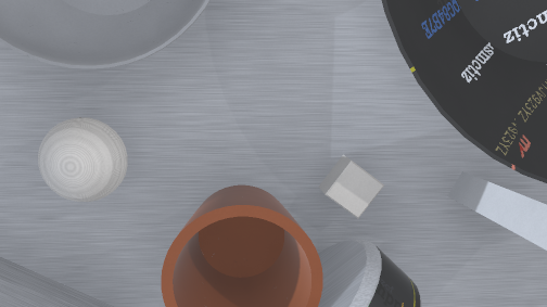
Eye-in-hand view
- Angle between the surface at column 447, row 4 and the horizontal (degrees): 49°
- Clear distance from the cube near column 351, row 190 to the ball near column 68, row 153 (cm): 10 cm
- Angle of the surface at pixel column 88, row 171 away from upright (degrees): 67°
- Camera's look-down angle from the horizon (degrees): 81°
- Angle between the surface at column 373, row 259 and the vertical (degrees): 13°
